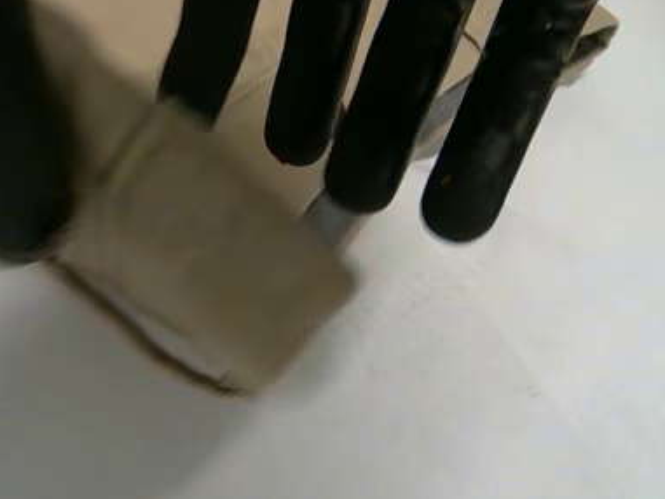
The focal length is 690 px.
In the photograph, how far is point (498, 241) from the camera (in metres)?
0.27

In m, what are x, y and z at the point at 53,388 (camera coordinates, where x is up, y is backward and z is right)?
(-0.032, -0.153, -0.065)

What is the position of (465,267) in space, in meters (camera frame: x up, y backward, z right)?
(-0.006, -0.252, 0.046)

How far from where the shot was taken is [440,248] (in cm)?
25.1

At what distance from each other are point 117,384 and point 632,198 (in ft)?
0.88

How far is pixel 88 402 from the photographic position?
156 mm

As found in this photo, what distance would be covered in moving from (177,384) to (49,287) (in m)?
0.04

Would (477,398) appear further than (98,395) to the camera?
Yes

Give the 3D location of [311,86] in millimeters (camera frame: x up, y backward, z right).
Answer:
(34, -144, -5)

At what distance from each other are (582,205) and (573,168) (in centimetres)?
2.1

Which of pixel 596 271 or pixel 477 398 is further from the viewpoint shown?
pixel 596 271

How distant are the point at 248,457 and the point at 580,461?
0.12 meters

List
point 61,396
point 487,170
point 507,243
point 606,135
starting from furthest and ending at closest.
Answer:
point 606,135 → point 507,243 → point 61,396 → point 487,170

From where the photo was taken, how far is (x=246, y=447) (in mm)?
172

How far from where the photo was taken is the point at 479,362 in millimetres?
232

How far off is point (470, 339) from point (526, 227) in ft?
0.23

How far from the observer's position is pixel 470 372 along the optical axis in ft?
0.74

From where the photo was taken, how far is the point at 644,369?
0.28 m

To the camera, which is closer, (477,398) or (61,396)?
(61,396)

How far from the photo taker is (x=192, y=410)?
16.9 cm

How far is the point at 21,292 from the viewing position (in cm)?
16.0

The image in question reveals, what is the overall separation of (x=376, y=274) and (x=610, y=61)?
258mm

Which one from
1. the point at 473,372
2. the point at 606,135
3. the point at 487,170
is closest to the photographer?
the point at 487,170
